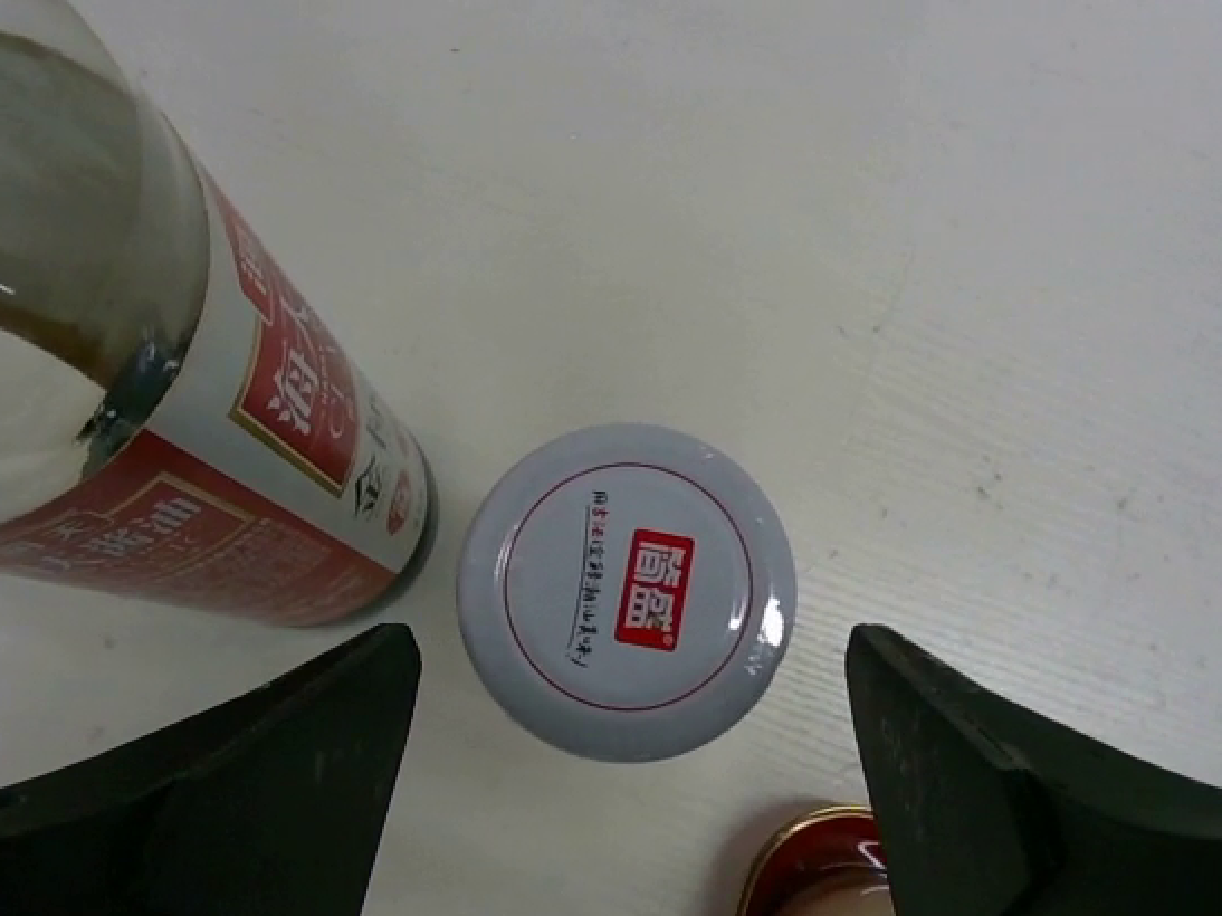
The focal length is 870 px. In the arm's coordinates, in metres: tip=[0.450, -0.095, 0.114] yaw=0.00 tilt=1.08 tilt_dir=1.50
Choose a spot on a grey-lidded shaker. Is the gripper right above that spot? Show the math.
Grey-lidded shaker: pixel (624, 595)
Going straight down, the gripper lands at: (626, 648)
Error right in the image ≈ -0.001 m
Error up in the image ≈ 0.009 m
Image right, in the arm's axes = (cos(yaw), sin(yaw)) = (cos(0.00), sin(0.00)) = (1.000, 0.000)
Image up, in the arm's axes = (-sin(yaw), cos(yaw)) = (0.000, 1.000)
Move = error right × image right + error up × image up = -0.001 × (1.000, 0.000) + 0.009 × (0.000, 1.000) = (-0.001, 0.009) m
New position = tip + move = (0.450, -0.095) + (-0.001, 0.009) = (0.449, -0.086) m
Distance to move = √((-0.001)² + 0.009²) = 0.009 m
Lined up (within 0.02 m)? 0.009 < 0.02, so yes
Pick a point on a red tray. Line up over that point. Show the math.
Red tray: pixel (787, 892)
Going straight down, the gripper lands at: (626, 648)
Error right in the image ≈ 0.049 m
Error up in the image ≈ -0.058 m
Image right, in the arm's axes = (cos(yaw), sin(yaw)) = (cos(0.00), sin(0.00)) = (1.000, 0.000)
Image up, in the arm's axes = (-sin(yaw), cos(yaw)) = (0.000, 1.000)
Move = error right × image right + error up × image up = 0.049 × (1.000, 0.000) + (-0.058) × (0.000, 1.000) = (0.049, -0.058) m
New position = tip + move = (0.450, -0.095) + (0.049, -0.058) = (0.499, -0.153) m
Distance to move = √(0.049² + (-0.058)²) = 0.076 m
Lined up already (within 0.02 m)? 0.076 ≥ 0.02, so no
